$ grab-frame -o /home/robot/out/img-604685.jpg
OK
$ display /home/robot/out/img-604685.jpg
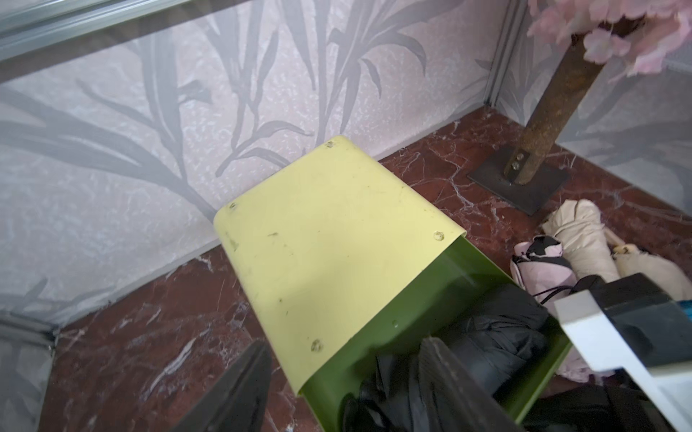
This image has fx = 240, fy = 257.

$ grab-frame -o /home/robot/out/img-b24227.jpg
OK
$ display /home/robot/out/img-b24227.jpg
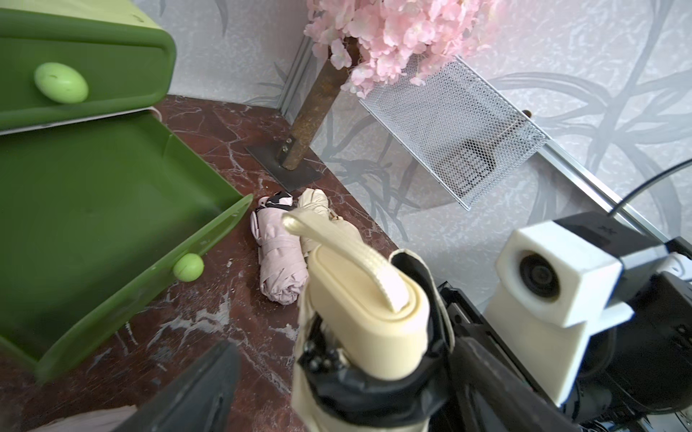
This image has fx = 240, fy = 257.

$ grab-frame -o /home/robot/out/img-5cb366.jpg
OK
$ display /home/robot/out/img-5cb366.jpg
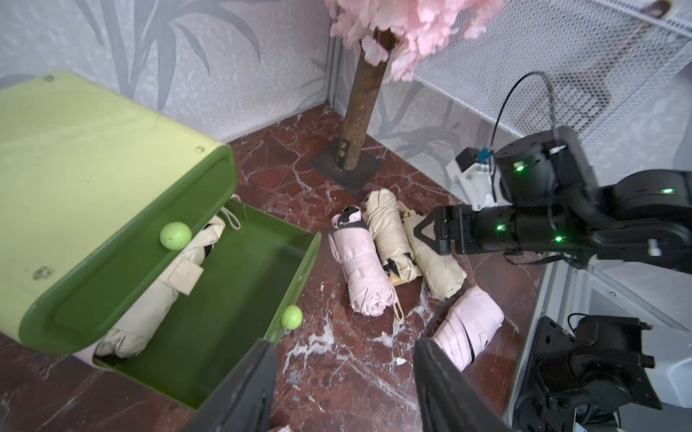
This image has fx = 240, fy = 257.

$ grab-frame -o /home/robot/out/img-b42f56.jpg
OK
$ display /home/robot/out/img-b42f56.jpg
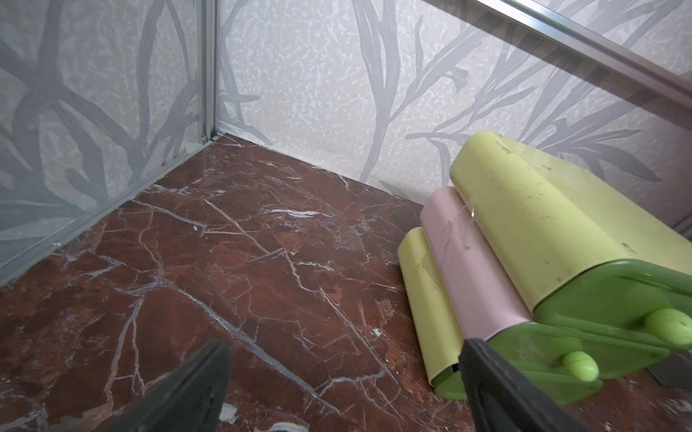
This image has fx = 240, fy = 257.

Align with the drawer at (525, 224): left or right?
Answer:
right
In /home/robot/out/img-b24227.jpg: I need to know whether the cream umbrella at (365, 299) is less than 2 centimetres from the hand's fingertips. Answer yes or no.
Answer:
no
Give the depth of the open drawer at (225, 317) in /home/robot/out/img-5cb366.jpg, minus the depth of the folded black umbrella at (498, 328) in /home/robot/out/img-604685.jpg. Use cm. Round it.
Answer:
9
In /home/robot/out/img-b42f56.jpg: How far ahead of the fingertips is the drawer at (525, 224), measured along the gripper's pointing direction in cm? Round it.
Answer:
11
